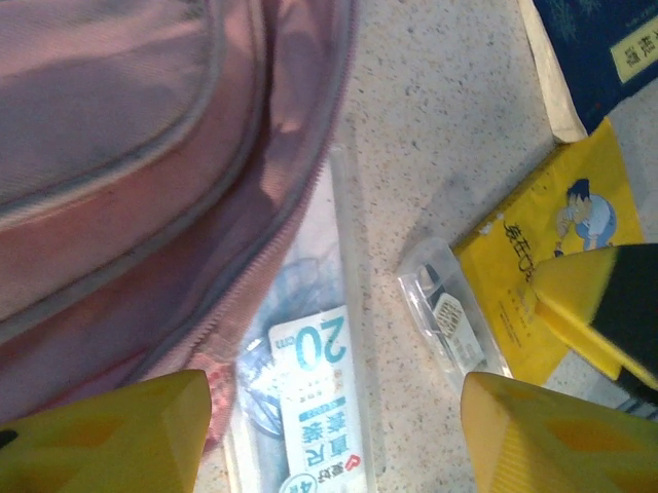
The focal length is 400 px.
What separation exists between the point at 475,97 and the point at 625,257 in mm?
159

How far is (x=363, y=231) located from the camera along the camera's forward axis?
0.238m

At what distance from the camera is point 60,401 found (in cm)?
11.5

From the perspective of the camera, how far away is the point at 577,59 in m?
0.304

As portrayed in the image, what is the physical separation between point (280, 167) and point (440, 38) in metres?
0.190

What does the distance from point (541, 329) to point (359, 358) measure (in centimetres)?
16.6

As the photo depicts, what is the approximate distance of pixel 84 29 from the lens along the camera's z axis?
4.14 inches

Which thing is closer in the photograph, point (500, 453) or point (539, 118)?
point (500, 453)

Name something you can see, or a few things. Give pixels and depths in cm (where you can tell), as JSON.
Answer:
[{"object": "clear ruler pack", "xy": [308, 401]}, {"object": "dark blue booklet", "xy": [601, 46], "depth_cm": 32.0}, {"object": "yellow booklet", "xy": [535, 217], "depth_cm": 30.1}]

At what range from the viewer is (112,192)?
0.399 ft

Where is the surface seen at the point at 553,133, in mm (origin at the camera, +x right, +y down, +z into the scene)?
(183, -92, 323)

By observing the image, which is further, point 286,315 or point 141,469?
point 286,315

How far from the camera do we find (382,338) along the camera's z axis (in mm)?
254

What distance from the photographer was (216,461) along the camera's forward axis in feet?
0.668

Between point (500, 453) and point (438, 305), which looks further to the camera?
point (438, 305)

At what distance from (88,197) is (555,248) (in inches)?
12.70

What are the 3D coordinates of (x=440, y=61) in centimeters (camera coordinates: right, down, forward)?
(7.2, -11.9, 25.6)

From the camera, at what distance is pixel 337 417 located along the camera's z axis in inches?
9.01
